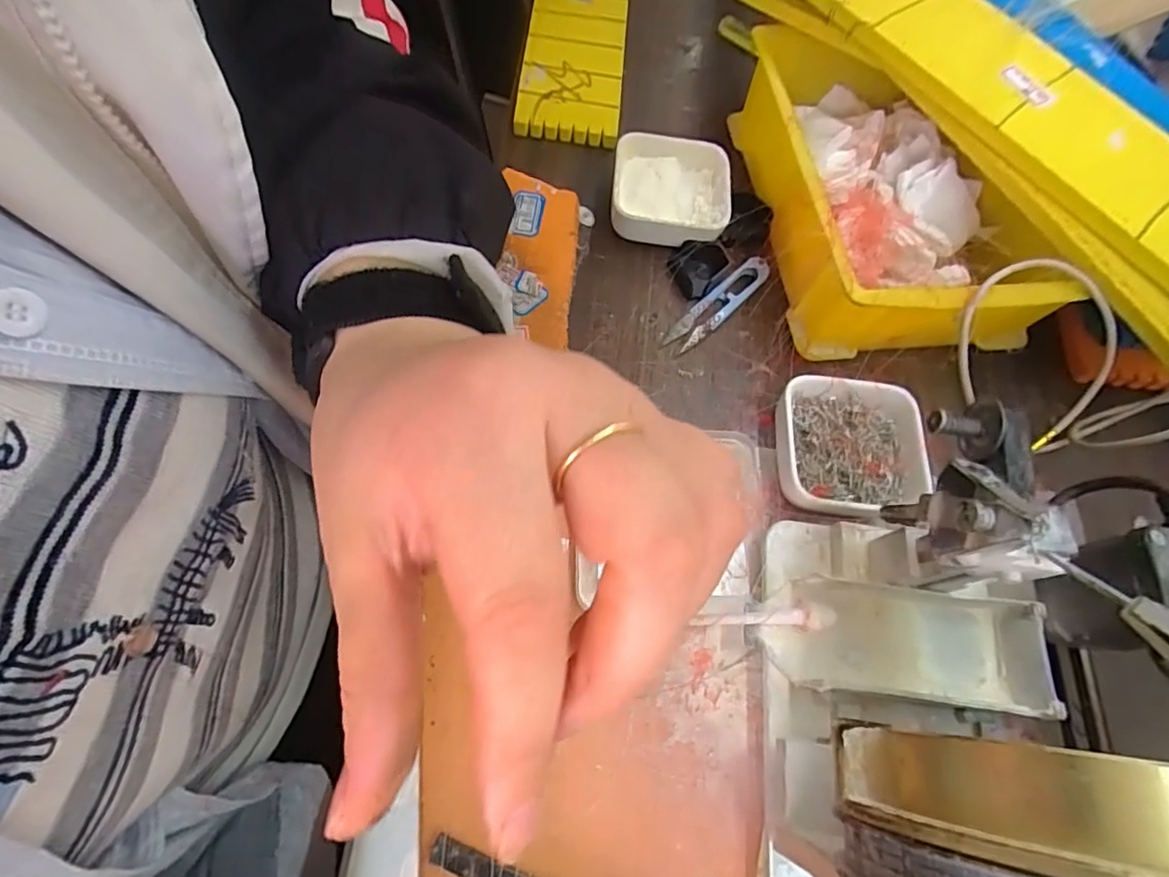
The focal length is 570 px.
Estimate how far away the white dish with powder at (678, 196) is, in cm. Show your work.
Opposite edges: (612, 189), (731, 189)
Physical span ≈ 8.6 cm
Span in pixels = 731 − 612 = 119 px
Depth = focal length × physical span ÷ span in pixels = 570 × 8.6 ÷ 119 = 41.2 cm
